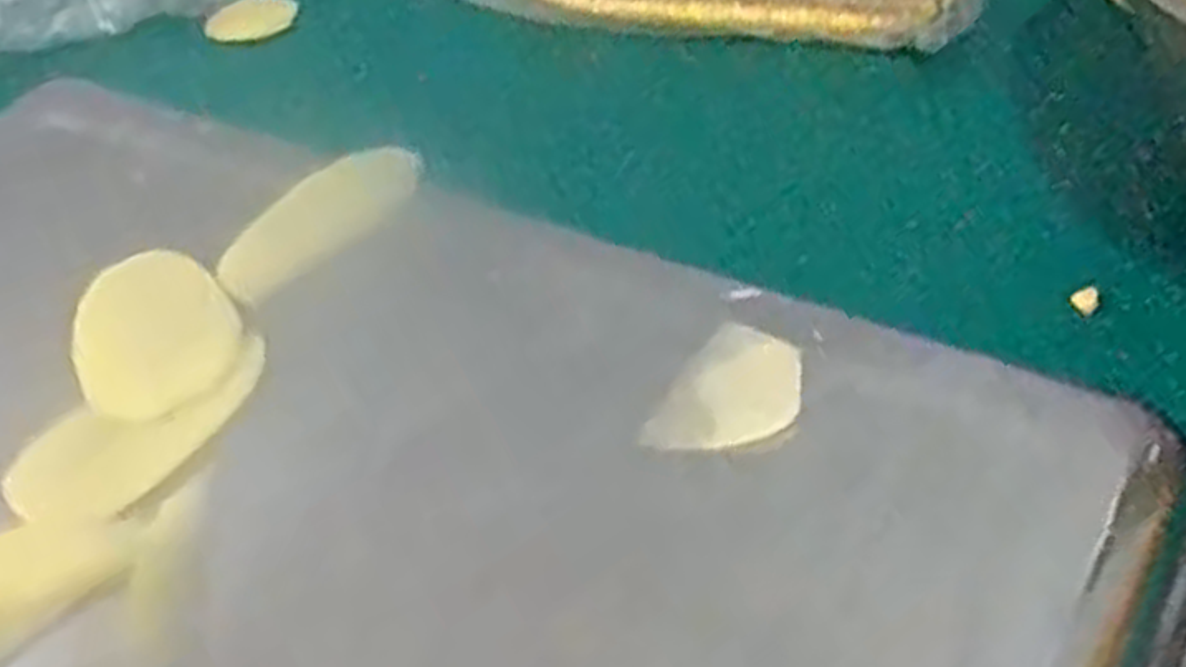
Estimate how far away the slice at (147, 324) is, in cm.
38.6
